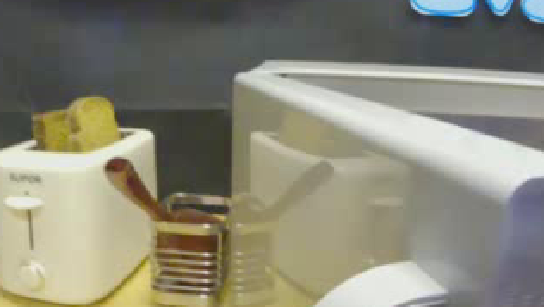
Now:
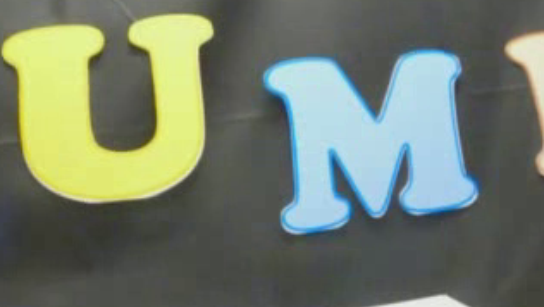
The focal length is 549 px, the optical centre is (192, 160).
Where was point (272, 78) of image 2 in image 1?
out of view
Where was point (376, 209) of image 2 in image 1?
[498, 7]
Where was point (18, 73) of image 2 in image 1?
out of view
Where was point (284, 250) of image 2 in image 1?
[410, 28]
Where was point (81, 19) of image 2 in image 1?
out of view
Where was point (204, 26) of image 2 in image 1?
out of view
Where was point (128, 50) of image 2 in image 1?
out of view
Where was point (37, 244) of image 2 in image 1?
out of view
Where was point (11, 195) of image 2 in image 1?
out of view
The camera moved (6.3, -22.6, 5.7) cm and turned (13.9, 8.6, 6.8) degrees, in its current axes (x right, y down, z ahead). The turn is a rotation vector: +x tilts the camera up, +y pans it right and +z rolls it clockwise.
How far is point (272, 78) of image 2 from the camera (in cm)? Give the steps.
Same point in image 1: out of view, so can't triangulate
Depth ≈ 90.3 cm
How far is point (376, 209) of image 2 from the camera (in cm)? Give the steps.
Same point in image 1: (498, 7)
Lens distortion: too large to triangulate
Depth ≈ 87.2 cm
